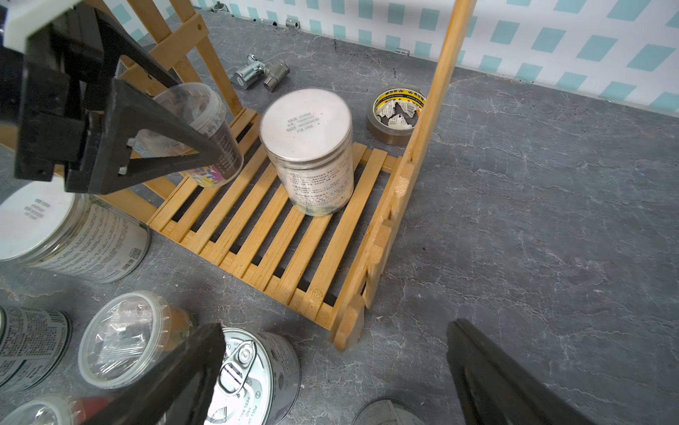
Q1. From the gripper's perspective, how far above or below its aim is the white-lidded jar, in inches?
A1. up: 1.5

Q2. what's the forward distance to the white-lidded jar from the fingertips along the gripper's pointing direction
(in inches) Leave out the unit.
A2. 5.6

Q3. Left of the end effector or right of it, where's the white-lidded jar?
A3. left

